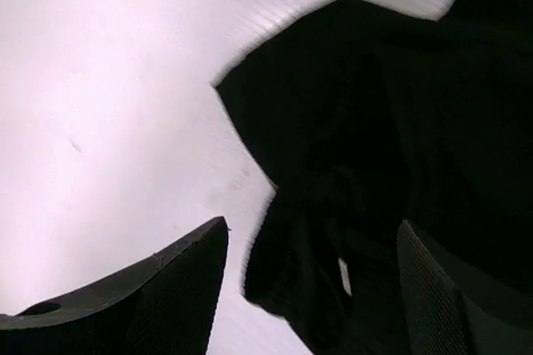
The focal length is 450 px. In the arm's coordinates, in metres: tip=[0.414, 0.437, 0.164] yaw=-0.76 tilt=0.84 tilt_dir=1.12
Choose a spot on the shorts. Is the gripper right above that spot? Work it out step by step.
Shorts: at (455, 129)
Spot straight below the gripper: (380, 190)
Gap right in the image ~ 0.039 m
Gap up in the image ~ 0.034 m
Image right, in the arm's axes = (cos(yaw), sin(yaw)) = (cos(-0.76), sin(-0.76)) = (0.725, -0.689)
Image up, in the arm's axes = (-sin(yaw), cos(yaw)) = (0.689, 0.725)
Move = gap right * image right + gap up * image up = 0.039 * (0.725, -0.689) + 0.034 * (0.689, 0.725) = (0.052, -0.002) m
Goal = tip + move = (0.414, 0.437) + (0.052, -0.002) = (0.466, 0.435) m
Distance to move = sqrt(0.052**2 + (-0.002)**2) = 0.052 m
Lined up (within 0.02 m)? 0.052 >= 0.02, so no
